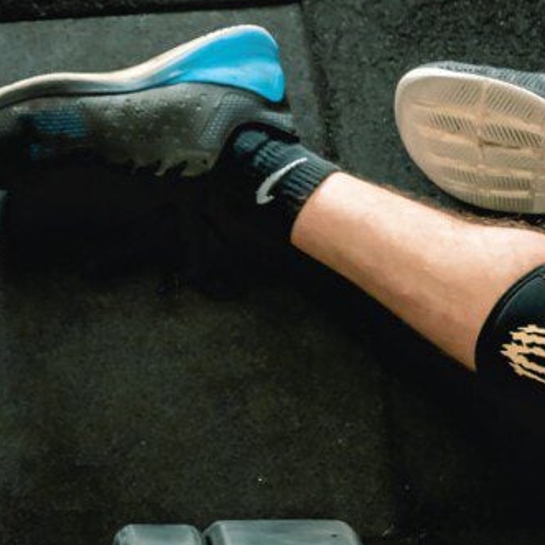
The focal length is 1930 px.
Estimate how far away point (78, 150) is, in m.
1.518
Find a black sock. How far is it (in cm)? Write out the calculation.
Pixel: (269, 180)
Opposite edges: (239, 130), (293, 223)
Span in the image = √((293 − 239)² + (223 − 130)²) = 108 px
Physical span ≈ 8.5 cm
Distance from the camera = focal length × physical span / span in the image = 1930 × 8.5 / 108 = 151.9 cm
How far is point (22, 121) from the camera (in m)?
1.499
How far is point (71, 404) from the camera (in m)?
1.531
